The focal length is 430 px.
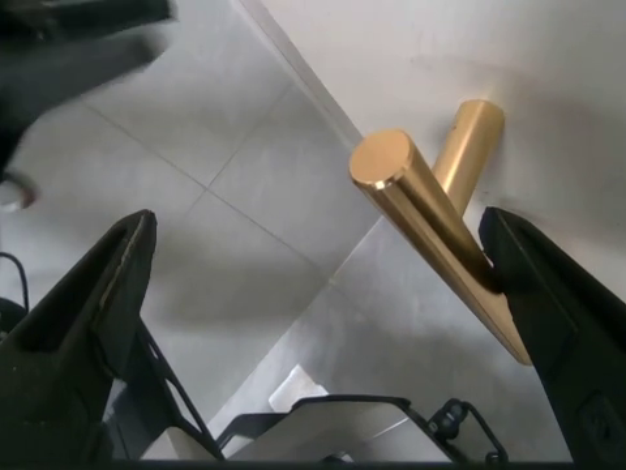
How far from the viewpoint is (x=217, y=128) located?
57.2 cm

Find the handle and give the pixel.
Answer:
(433, 216)

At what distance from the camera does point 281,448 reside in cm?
58.6

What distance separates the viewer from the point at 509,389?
650mm

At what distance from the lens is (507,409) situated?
642mm

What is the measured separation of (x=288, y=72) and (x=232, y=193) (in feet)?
0.652

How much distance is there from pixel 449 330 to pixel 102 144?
1.981ft

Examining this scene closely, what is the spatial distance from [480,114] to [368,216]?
1.804 ft

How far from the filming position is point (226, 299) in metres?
0.793

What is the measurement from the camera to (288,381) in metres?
0.880

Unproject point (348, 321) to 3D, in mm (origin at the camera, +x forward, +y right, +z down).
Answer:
(847, 70, 171)

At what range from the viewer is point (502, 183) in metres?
0.407

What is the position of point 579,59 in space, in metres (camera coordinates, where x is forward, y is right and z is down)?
(0.217, 0.132, -0.087)

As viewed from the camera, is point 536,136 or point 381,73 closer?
point 536,136

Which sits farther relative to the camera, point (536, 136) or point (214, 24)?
point (214, 24)

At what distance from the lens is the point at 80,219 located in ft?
1.816

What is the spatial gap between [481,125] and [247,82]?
339 millimetres

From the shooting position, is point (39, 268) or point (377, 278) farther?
point (377, 278)
